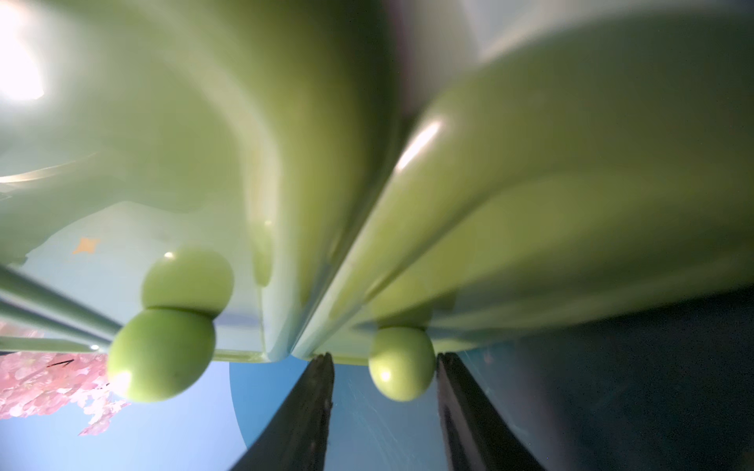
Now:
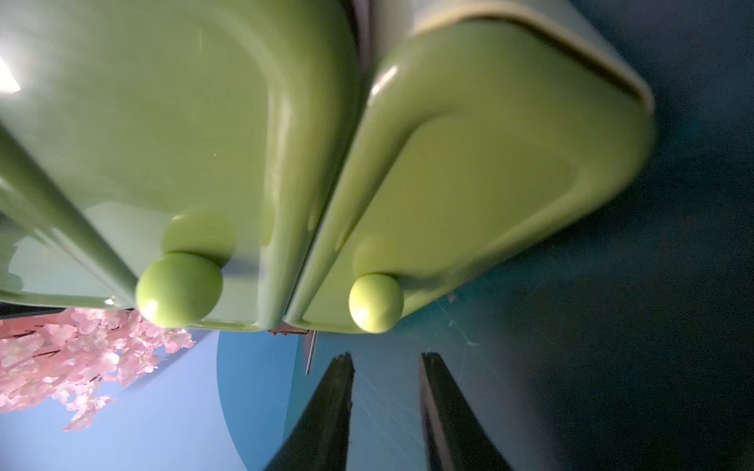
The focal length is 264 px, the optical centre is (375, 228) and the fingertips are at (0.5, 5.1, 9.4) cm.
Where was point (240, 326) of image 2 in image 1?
[246, 358]
